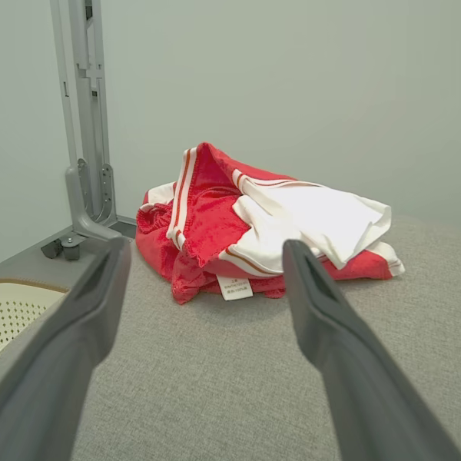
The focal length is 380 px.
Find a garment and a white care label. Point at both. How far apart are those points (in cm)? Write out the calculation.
Garment: pixel (220, 218), depth ≈ 37.2 cm
White care label: pixel (237, 290), depth ≈ 31.6 cm
Offset across the image ≈ 6.3 cm
Depth offset = 37.2 - 31.6 = 5.6 cm
Straight-line distance = √(offset across the image² + depth offset²) = √(6.3² + 5.6²) = 8.4 cm
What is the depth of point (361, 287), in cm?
35.3
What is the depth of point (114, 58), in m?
0.953
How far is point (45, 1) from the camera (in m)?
0.823
